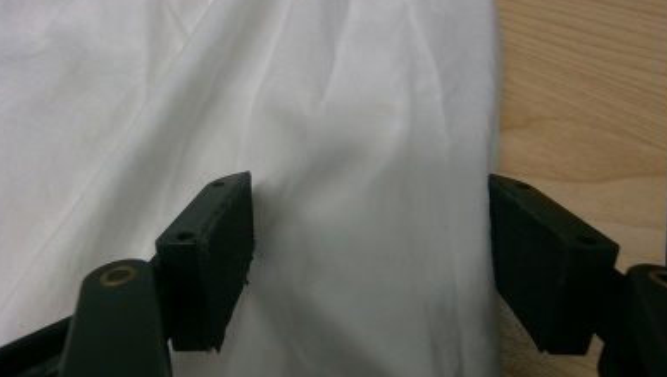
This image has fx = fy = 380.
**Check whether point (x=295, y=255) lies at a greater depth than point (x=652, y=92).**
no

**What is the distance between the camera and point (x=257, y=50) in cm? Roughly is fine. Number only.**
14

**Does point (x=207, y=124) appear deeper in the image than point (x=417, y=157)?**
yes

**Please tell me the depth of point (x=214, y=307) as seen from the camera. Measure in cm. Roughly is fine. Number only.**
7

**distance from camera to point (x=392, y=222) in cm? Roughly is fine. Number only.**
10

